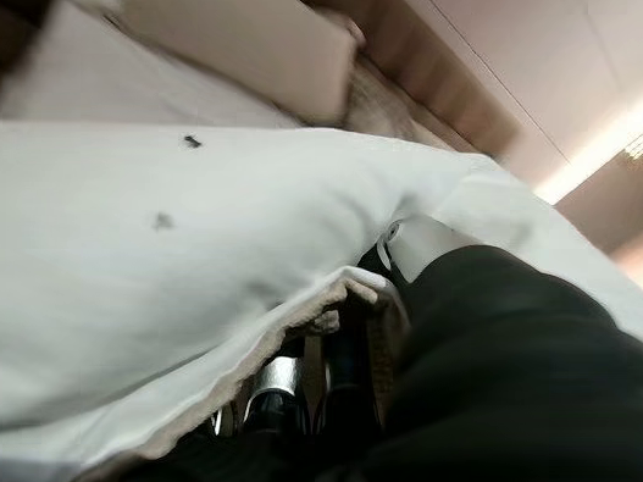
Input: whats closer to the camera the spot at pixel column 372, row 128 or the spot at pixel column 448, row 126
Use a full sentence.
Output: Checking the spot at pixel column 372, row 128 against the spot at pixel column 448, row 126, the one with less depth is the spot at pixel column 372, row 128.
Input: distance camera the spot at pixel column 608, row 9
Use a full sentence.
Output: From the viewpoint of this photo, the spot at pixel column 608, row 9 is 1.46 m away.
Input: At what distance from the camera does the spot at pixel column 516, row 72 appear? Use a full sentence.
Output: In camera coordinates, the spot at pixel column 516, row 72 has a depth of 1.52 m.
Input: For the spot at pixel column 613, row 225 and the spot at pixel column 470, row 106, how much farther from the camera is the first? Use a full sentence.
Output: The depth of the spot at pixel column 613, row 225 minus the depth of the spot at pixel column 470, row 106 comes out to 0.75 m.
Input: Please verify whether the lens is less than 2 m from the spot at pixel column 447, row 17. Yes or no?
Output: Yes.
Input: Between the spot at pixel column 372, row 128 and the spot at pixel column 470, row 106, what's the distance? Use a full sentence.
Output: A straight line from the spot at pixel column 372, row 128 to the spot at pixel column 470, row 106 would be 0.68 m long.
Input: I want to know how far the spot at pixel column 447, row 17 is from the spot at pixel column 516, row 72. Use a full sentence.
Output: The distance from the spot at pixel column 447, row 17 to the spot at pixel column 516, row 72 is 0.45 m.
